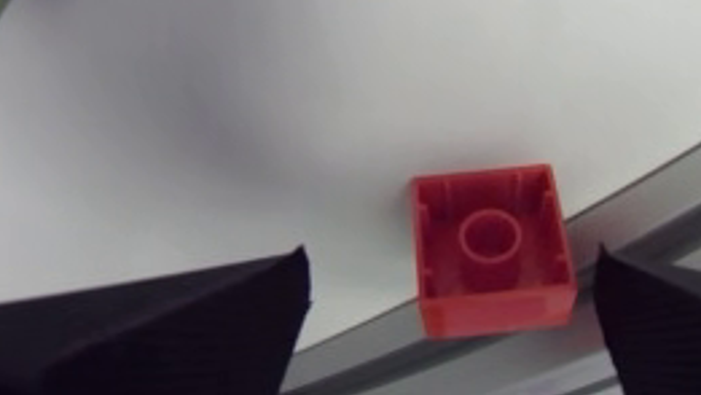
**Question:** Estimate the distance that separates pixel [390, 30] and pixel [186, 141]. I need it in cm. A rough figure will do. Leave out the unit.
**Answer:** 5

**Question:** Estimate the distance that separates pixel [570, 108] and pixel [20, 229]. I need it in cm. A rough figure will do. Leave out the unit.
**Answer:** 16

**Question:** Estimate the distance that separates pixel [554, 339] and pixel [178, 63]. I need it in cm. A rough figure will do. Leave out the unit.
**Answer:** 10

